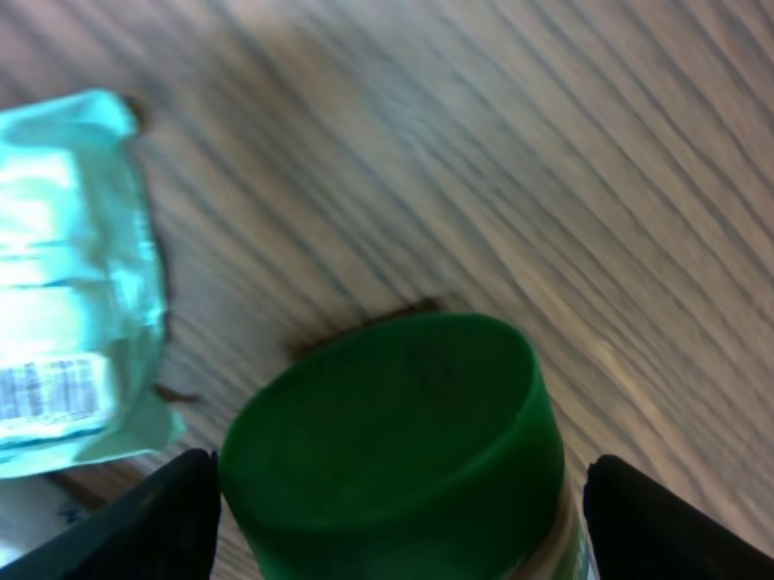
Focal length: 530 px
wrist cam up-down from the tool axis to the teal packet located at column 31, row 295:
3cm up.
side offset from the jaws to the teal packet located at column 31, row 295:
7cm to the left.
fingers to the teal packet located at column 31, row 295 forward along the tool axis:
2cm.
